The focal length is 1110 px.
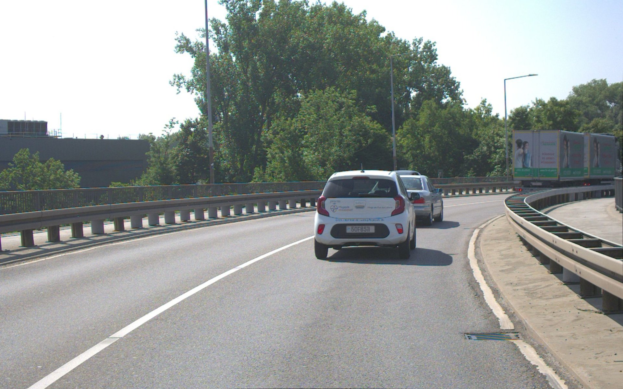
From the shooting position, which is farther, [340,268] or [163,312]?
[340,268]

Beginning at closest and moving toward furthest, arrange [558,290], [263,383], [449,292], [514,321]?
1. [263,383]
2. [514,321]
3. [558,290]
4. [449,292]

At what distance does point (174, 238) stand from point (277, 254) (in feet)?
17.6

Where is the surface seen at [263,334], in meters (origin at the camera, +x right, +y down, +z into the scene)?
(-0.42, 1.33, 10.31)

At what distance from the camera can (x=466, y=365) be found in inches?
347

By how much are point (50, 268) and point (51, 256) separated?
179 centimetres

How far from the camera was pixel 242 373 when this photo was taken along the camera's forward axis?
8.43m

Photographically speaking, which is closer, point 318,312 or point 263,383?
point 263,383

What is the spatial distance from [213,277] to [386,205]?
3.57 metres

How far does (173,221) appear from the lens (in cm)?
3074

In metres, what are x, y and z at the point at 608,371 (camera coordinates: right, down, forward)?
(2.15, 1.30, 7.99)

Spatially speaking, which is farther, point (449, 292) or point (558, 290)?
point (449, 292)

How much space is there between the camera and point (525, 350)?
365 inches

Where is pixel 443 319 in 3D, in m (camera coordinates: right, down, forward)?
(1.37, 1.31, 11.40)

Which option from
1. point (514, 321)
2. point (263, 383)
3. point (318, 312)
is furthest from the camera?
point (318, 312)

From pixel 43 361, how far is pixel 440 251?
1250cm

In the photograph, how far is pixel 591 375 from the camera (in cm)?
787

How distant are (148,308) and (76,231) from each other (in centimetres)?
1403

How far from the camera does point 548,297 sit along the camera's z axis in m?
12.4

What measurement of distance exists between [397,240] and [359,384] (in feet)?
32.5

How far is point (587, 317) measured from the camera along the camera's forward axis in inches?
420

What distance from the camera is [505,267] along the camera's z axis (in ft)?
54.0

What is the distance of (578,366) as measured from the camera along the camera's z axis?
27.2ft
